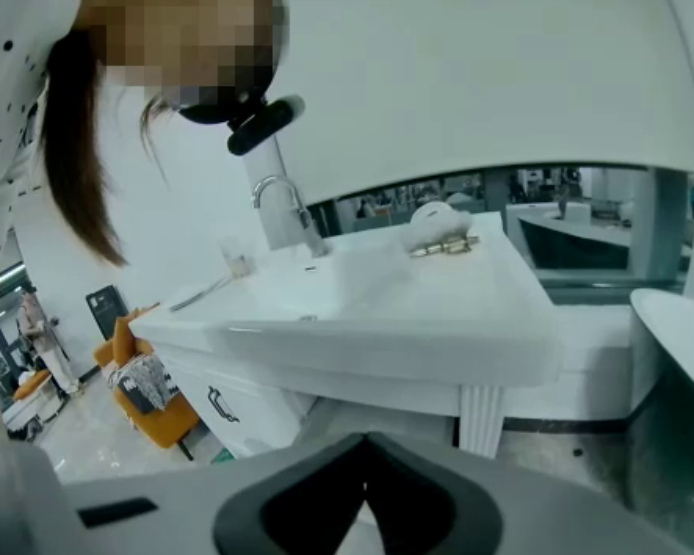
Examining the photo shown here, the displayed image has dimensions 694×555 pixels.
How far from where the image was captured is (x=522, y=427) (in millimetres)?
684

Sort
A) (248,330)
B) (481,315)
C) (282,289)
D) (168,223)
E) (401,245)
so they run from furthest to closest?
(168,223)
(282,289)
(401,245)
(248,330)
(481,315)

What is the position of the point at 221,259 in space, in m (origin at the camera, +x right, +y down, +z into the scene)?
(-0.581, -0.093, 1.050)

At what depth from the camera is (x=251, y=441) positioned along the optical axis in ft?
1.911

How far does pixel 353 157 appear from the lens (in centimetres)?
80.2

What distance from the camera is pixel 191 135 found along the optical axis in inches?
34.01

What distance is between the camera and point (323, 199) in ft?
3.007

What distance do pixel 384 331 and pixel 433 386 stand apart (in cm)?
9.5

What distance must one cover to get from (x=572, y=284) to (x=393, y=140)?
902 mm

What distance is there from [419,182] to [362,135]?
24.9cm

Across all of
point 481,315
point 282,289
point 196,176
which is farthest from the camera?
point 196,176

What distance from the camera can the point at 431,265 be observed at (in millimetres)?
417

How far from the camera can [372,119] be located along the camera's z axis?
724 mm

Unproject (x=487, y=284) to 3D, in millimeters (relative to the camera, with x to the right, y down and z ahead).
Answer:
(167, 5, 252)

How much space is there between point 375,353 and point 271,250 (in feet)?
2.581

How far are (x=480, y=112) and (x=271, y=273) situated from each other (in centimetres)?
82.2

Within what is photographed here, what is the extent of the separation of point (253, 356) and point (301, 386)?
90 millimetres

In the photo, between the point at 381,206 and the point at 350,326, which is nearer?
the point at 350,326

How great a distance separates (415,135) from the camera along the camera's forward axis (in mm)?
684

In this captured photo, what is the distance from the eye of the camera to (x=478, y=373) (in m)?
0.157

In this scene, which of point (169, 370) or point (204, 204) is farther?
point (204, 204)

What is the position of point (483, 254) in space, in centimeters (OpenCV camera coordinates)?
(24.4, -4.7, 38.8)

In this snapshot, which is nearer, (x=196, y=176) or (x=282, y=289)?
(x=282, y=289)
